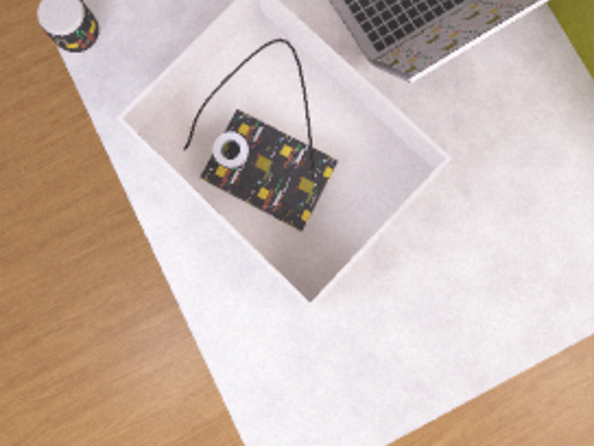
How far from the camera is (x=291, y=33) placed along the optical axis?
140.2 centimetres

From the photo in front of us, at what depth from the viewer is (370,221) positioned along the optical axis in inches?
55.29

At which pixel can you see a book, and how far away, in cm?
[271,171], 138.9 cm

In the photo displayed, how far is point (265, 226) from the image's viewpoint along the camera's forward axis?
140.6 cm

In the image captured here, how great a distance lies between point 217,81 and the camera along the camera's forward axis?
1.427 meters

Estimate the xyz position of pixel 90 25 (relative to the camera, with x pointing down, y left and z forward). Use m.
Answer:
(-0.314, 0.329, 1.379)

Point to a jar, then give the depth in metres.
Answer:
[68,20], 1.332 metres

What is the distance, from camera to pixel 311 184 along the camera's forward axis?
4.548 feet

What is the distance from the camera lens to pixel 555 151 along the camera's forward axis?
1412 mm

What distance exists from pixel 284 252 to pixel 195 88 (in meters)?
0.302

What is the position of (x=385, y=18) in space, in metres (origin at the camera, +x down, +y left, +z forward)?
(-0.333, -0.145, 1.421)

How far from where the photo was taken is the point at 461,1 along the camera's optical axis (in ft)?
4.664

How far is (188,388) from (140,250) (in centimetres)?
33.8

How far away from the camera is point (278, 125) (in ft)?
4.656
